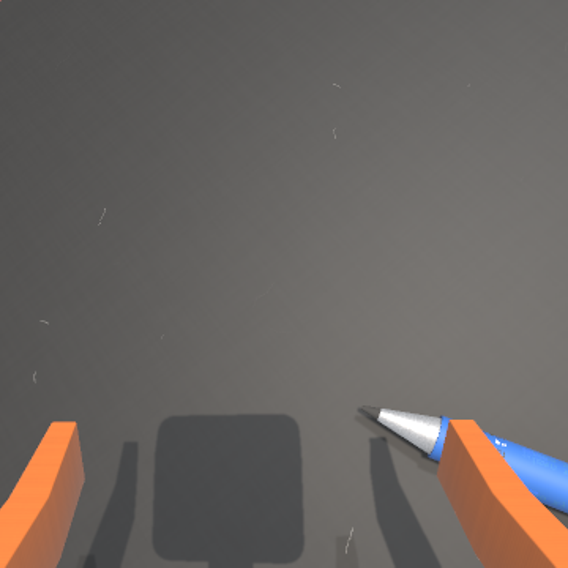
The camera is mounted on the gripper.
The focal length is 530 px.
Side of the marker with respect to the end effector: left or right? Right.
Side of pixel (289, 134) with respect to the end effector: left or right? Right.
Side of pixel (127, 549) with respect to the end effector: left or right? Left.
